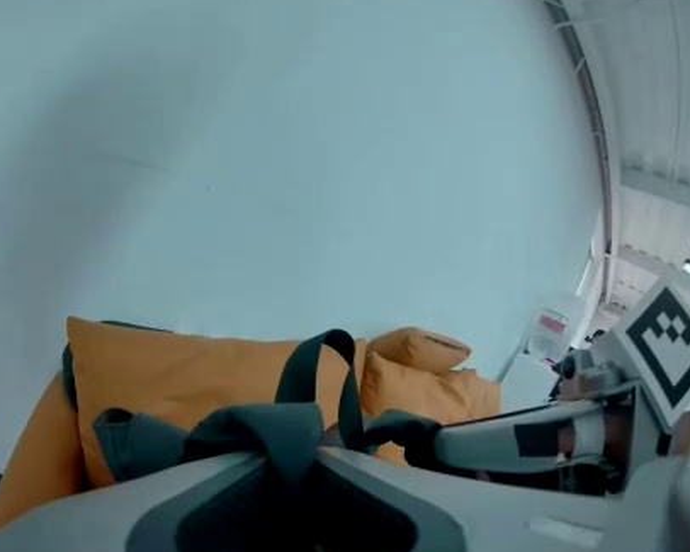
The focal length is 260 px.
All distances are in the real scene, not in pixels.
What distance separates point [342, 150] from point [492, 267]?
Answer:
Approx. 83.7 cm
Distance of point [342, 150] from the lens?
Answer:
Approx. 56.6 cm
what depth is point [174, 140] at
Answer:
Approx. 37.5 cm
